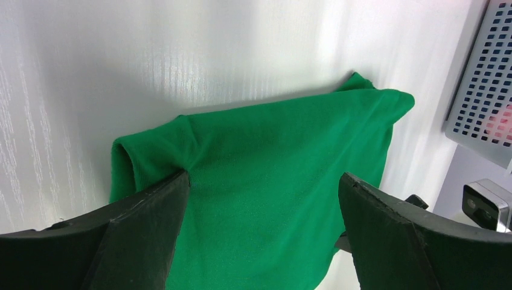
Q: how far do the fingers have to go forward to get to the cloth @ (265, 154)
Reply in plain English.
A: About 0.025 m.
Q: How far do I shift left or right to line up with the cloth @ (265, 154)? Reply in plain English.
A: Just about 0.004 m right.
